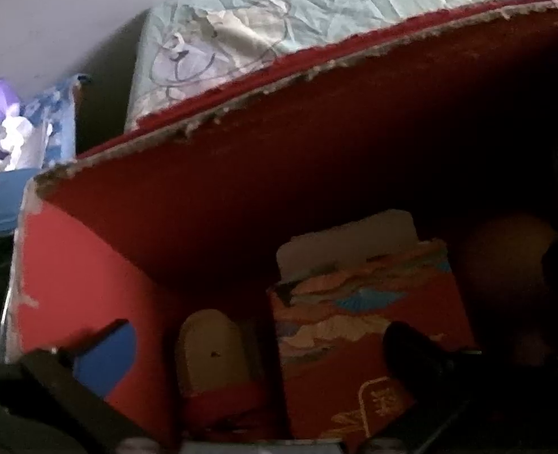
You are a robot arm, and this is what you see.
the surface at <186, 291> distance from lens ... 24.3 cm
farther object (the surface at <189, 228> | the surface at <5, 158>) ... the surface at <5, 158>
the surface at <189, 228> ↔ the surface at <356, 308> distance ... 8.4 cm
